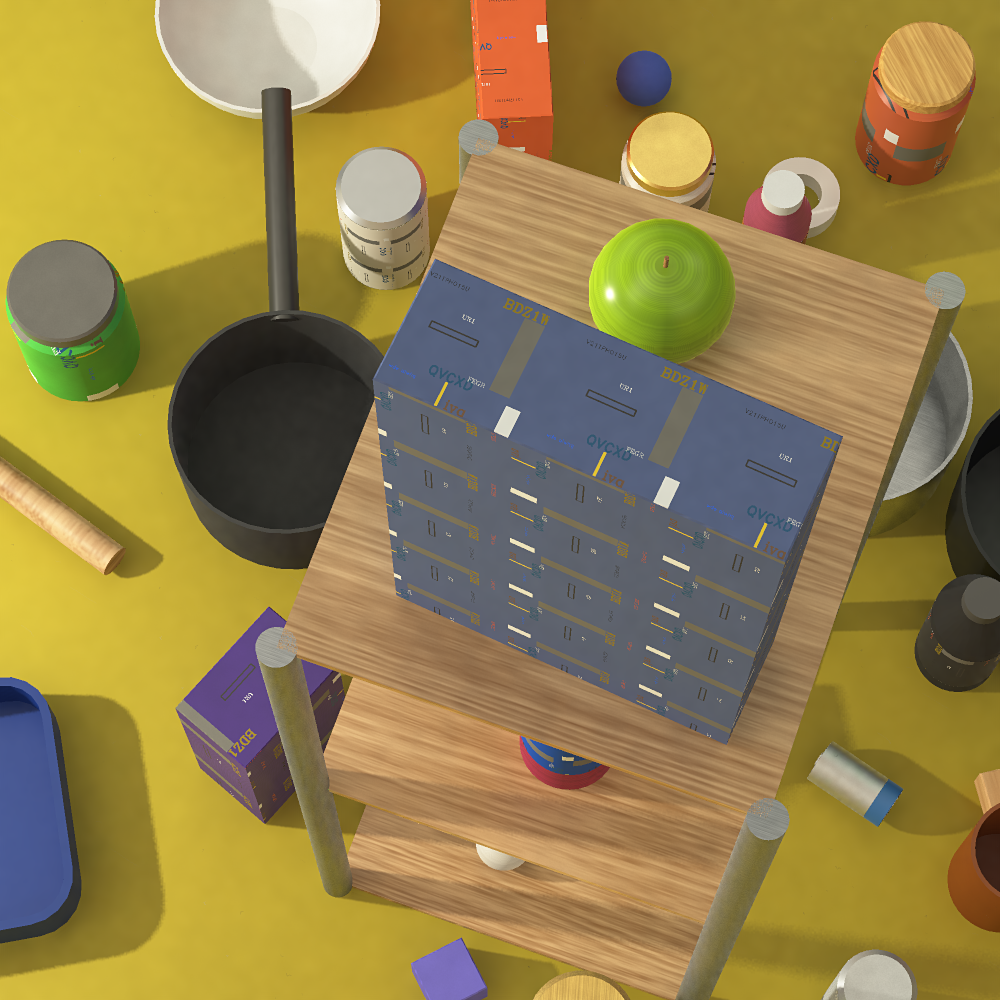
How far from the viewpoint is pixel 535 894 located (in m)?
2.08

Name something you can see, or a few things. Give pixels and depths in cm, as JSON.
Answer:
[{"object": "box", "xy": [247, 722], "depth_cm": 194.4}, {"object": "can", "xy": [383, 217], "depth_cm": 211.9}]

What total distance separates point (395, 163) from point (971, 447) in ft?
1.52

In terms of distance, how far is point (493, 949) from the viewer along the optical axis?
6.807ft

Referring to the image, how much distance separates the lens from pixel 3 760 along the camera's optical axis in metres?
2.11

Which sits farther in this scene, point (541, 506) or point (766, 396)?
point (766, 396)

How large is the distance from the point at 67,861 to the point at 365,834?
8.32 inches

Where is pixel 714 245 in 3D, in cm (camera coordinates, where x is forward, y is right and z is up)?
(150.3, 11.0, 13.0)

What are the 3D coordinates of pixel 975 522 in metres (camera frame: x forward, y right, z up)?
(2.171, 0.352, -0.017)

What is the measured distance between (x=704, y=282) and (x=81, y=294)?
0.73 meters

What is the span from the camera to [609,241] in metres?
1.51

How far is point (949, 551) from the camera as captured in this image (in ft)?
7.08

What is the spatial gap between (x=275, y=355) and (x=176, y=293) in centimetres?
10.0

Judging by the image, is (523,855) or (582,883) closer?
(523,855)

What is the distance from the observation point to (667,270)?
1484mm

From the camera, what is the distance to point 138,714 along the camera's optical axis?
212.8 centimetres

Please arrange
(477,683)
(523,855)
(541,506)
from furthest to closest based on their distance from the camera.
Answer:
(523,855), (477,683), (541,506)

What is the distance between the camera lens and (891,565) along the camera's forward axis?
216.5 cm
